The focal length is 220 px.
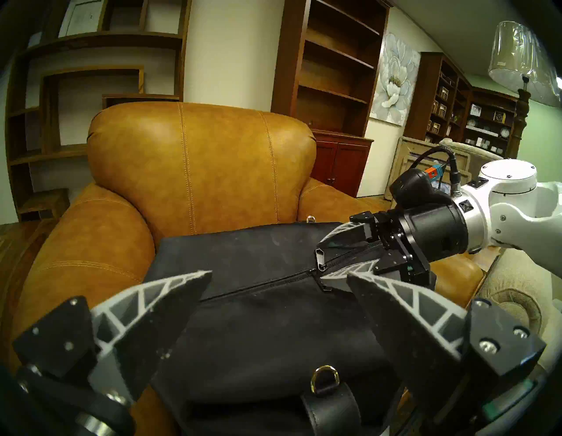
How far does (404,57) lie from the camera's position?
2.112 meters

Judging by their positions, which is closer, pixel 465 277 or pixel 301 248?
pixel 301 248

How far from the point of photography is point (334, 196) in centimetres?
80.5

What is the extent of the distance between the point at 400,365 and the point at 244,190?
2.112 feet

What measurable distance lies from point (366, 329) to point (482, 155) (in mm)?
1971

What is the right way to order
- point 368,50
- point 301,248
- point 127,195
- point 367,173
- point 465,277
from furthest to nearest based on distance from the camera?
1. point 367,173
2. point 368,50
3. point 127,195
4. point 465,277
5. point 301,248

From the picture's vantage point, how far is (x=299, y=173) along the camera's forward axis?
2.700ft

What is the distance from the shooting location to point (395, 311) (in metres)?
0.072

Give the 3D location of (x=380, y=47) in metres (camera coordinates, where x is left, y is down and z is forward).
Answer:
(-0.889, -1.491, 1.634)

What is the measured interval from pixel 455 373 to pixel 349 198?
2.594 ft

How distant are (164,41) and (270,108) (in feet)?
2.978

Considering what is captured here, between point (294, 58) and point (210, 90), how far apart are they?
637mm

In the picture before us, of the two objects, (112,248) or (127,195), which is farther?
(127,195)

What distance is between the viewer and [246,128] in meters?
0.699

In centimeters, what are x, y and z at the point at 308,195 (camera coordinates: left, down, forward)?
(-11.4, -8.6, 84.5)

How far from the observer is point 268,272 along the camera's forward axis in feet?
0.817

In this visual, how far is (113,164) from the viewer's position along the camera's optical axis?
540 mm

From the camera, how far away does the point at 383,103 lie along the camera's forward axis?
226.8 cm

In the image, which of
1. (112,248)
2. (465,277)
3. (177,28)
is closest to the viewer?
(112,248)

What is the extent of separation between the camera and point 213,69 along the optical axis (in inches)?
53.94

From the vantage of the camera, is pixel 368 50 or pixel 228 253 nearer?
pixel 228 253

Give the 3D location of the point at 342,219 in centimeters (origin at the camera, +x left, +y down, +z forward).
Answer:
(-20.6, 0.9, 69.0)

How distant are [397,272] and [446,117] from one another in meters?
3.805
